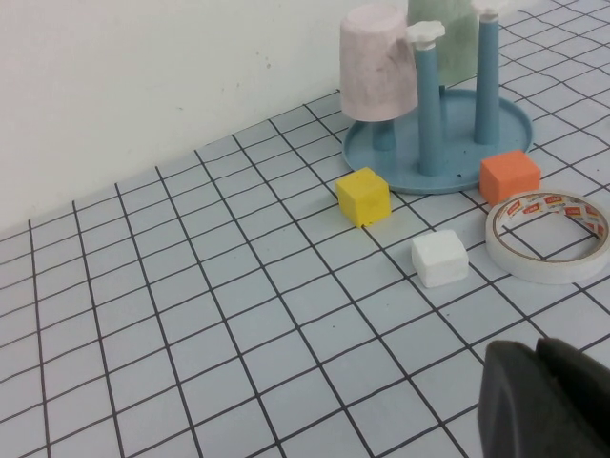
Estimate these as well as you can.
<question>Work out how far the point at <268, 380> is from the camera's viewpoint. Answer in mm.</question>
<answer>The point at <268, 380> sits about 408 mm away.</answer>
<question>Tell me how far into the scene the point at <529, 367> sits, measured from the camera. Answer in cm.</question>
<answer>The camera is 9.7 cm from the point at <529, 367>.</answer>
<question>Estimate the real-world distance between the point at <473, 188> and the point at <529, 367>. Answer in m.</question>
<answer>About 0.454 m apart.</answer>
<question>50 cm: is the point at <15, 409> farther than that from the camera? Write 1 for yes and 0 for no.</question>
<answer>0</answer>
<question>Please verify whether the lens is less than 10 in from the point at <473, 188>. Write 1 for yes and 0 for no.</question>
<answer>0</answer>
